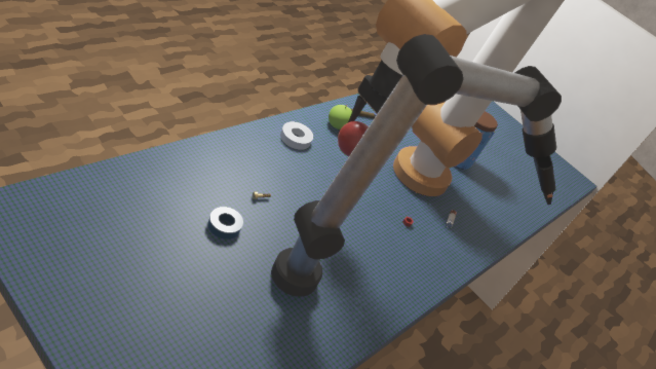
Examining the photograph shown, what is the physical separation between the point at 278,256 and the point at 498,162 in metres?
0.80

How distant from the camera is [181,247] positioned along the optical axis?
1049 millimetres

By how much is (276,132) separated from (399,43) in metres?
0.44

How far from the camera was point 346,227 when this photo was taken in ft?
4.04

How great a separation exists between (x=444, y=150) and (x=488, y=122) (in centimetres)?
21.7

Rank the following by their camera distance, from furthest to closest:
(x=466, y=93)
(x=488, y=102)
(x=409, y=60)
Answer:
(x=488, y=102)
(x=466, y=93)
(x=409, y=60)

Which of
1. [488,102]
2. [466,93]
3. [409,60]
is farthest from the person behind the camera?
[488,102]

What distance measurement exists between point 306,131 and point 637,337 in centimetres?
164.9

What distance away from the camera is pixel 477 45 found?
186.4cm

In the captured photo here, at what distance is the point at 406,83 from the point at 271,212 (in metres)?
0.47

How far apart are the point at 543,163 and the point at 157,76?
1.69m

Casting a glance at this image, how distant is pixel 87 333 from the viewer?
0.88 meters

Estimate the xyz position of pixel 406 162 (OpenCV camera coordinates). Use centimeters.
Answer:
(18.0, -5.0, 140.8)

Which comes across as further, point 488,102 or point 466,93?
point 488,102

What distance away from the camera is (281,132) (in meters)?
1.36

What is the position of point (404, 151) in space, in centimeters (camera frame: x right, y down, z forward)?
(18.2, -7.8, 144.0)

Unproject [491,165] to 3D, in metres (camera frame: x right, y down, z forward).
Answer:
(0.429, -0.049, 1.602)

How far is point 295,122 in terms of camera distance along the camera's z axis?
139.1cm

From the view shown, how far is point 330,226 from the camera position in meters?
0.97

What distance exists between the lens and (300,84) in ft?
8.81

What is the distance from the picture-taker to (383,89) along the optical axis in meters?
1.07
